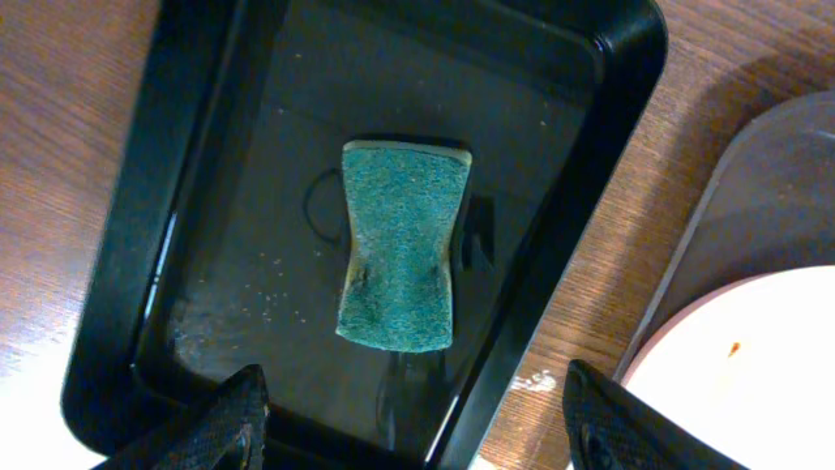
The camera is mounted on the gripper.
The Euclidean distance from the gripper fingertips to the narrow black tray at <514, 77> is 16 cm.
Judging by eye, the green sponge at <405, 178> is 18 cm from the camera.
